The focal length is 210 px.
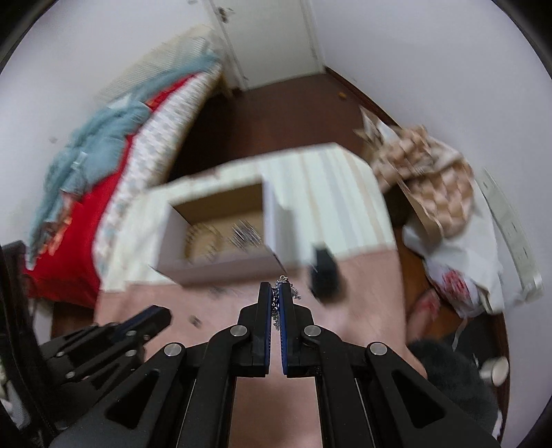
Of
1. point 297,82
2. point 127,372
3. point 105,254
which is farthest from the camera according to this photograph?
point 297,82

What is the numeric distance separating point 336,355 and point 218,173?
0.451m

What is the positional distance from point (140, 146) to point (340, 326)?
85.9 cm

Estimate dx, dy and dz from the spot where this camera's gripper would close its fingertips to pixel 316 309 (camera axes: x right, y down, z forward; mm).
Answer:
(52, 59, 126)

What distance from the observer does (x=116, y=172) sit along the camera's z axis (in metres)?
0.570

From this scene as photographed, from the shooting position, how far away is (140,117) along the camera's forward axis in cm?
73.9

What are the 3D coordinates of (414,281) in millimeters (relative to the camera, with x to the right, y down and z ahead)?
(492, 164, 619)

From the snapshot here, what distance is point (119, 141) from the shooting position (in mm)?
620

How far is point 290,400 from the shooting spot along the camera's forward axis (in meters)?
0.201

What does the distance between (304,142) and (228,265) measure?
1.113 metres

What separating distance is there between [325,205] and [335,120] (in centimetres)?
120.0

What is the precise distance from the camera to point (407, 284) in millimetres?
623

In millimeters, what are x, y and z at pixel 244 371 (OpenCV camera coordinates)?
(-11, 50, 65)

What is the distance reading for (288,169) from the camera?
39.8 centimetres

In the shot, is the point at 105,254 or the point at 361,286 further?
the point at 105,254

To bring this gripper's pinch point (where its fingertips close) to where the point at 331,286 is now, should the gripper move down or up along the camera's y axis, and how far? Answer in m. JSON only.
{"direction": "down", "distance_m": 0.021}

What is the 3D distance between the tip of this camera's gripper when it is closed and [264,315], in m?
0.039

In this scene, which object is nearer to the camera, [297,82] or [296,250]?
[296,250]

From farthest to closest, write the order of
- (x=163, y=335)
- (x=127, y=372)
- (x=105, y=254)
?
(x=105, y=254)
(x=163, y=335)
(x=127, y=372)

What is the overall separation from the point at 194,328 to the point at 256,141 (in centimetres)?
127.4

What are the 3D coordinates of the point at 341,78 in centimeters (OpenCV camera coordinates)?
(61.6, -143.2, 149.2)

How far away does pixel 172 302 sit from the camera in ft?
1.026

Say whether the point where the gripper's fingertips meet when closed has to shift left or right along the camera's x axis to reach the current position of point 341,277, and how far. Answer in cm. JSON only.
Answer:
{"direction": "right", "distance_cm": 8.8}

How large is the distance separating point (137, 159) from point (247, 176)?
19.67 inches

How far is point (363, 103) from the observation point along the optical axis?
4.245ft

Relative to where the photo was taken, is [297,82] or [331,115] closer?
[331,115]

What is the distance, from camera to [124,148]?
24.88 inches
